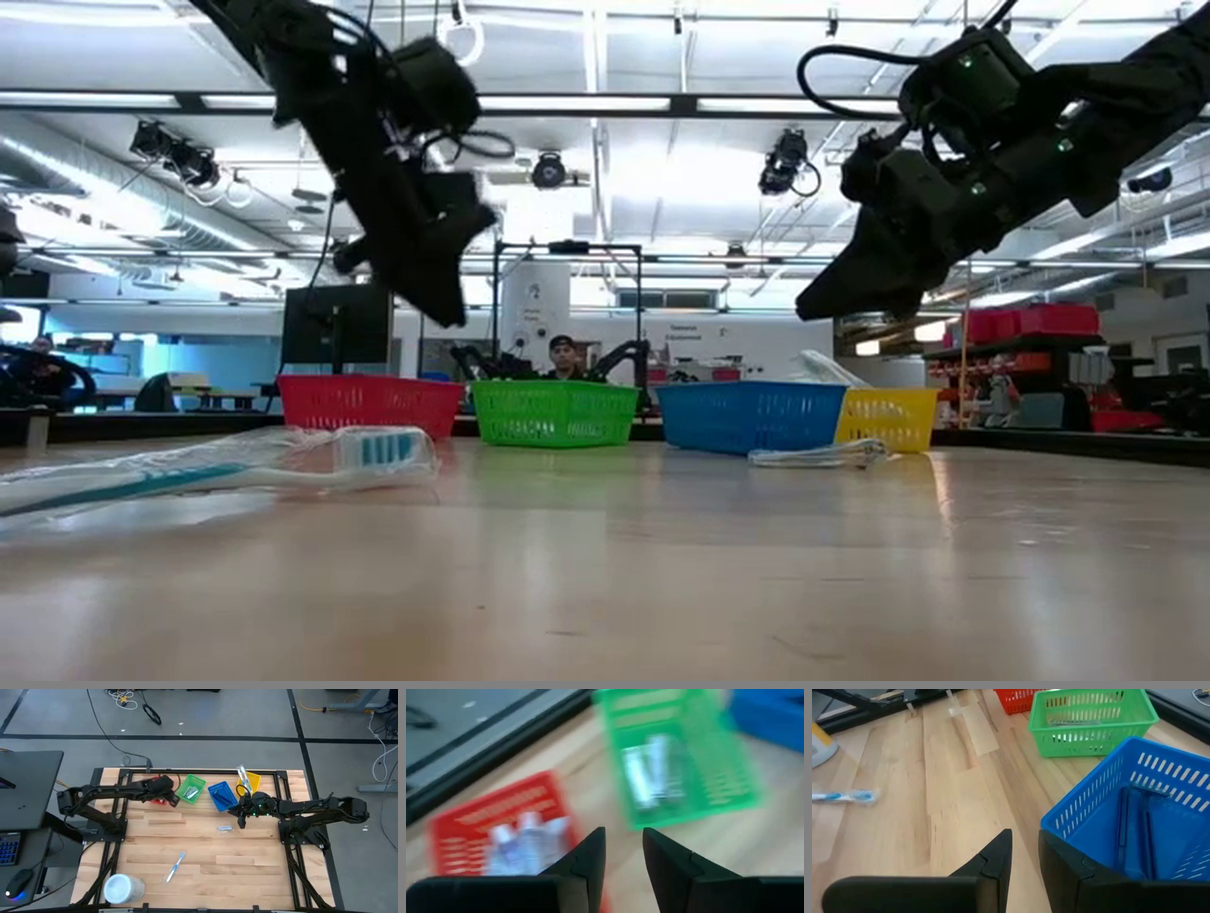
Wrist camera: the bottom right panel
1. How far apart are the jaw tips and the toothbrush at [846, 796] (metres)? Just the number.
0.357
